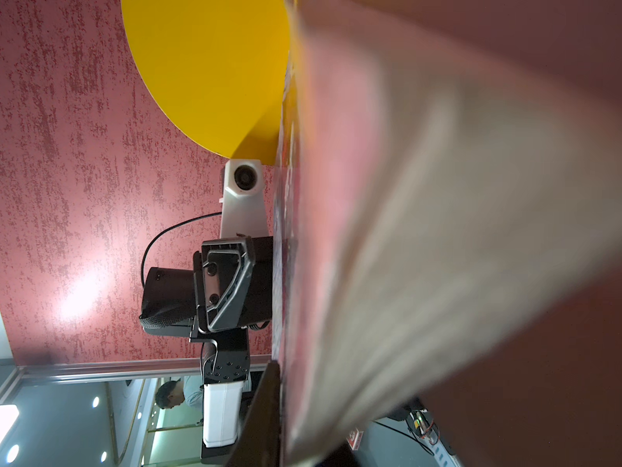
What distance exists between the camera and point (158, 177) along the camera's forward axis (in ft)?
1.794

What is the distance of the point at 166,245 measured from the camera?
2.010 ft

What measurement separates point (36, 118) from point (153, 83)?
45.7 centimetres

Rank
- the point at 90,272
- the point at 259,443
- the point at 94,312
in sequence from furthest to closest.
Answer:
the point at 94,312
the point at 90,272
the point at 259,443

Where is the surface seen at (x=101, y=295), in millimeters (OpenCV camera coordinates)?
(-526, 145, 616)

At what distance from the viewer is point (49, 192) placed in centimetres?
49.3

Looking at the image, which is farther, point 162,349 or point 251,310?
point 162,349

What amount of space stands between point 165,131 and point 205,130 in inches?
14.43

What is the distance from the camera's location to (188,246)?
2.070ft

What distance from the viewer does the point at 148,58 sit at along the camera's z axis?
0.197 metres

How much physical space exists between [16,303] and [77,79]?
51.4cm

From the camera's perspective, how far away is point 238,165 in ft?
0.784

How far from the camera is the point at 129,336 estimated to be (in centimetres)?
68.8

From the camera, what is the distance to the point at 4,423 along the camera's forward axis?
0.518 m

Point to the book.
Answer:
(443, 242)

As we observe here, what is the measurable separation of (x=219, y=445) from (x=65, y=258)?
0.513 m

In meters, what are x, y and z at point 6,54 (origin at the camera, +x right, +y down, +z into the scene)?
(-0.521, -0.286, 0.394)

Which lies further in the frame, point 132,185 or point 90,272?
point 90,272
